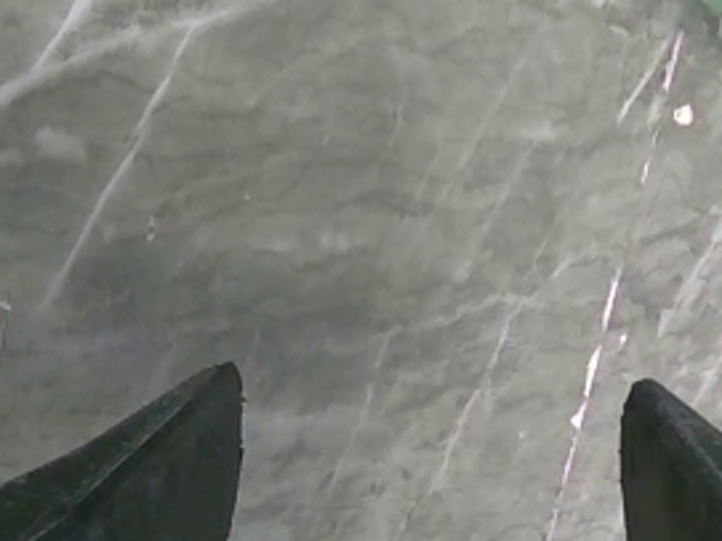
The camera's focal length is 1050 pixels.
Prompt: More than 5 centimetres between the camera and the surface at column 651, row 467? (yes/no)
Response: Yes

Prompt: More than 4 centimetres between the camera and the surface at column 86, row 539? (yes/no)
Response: Yes

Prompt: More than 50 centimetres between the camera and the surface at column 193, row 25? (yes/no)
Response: No

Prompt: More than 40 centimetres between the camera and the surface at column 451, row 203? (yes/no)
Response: No

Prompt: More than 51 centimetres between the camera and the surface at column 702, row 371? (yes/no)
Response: No

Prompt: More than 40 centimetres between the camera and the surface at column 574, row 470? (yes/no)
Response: No

